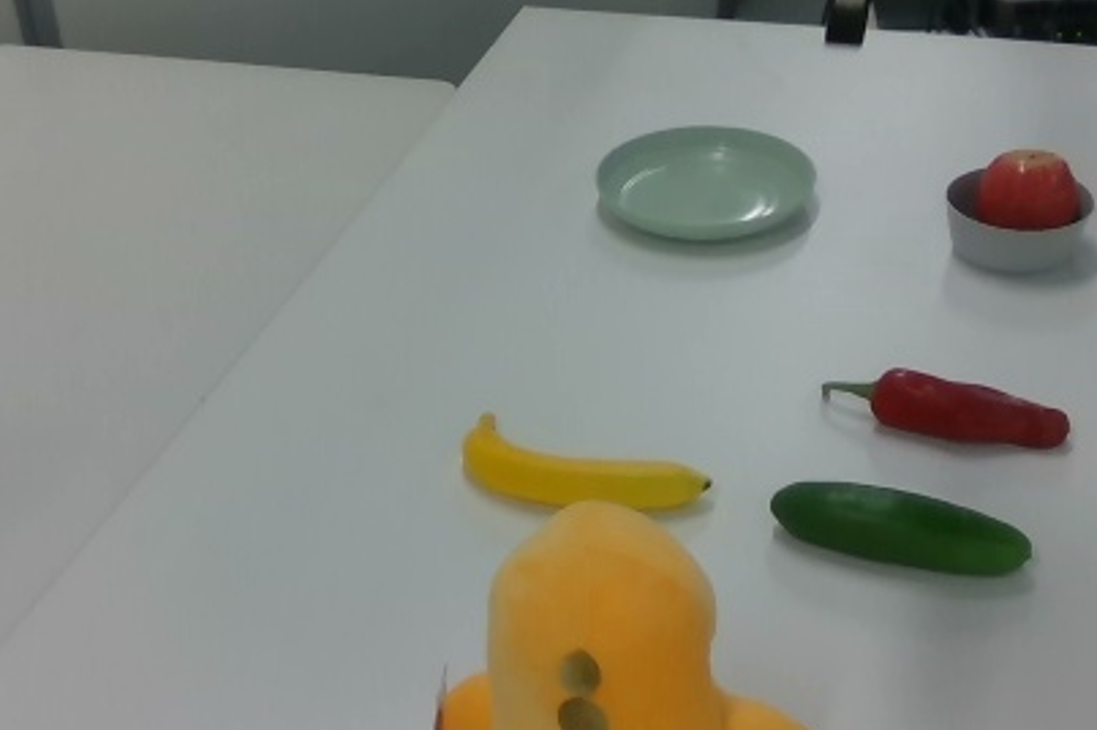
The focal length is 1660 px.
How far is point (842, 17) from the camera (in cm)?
93.5
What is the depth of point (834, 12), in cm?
94.2
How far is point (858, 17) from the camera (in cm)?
93.9
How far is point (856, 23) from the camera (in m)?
0.93
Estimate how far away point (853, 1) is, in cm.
92.8
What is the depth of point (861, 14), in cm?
93.8
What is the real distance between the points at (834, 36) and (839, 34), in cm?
0.7
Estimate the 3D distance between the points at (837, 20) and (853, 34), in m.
0.01
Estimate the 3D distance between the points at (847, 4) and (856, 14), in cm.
0.8
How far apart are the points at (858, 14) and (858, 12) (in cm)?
0.4
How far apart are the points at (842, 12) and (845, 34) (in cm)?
1.3
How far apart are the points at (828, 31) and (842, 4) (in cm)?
2.1
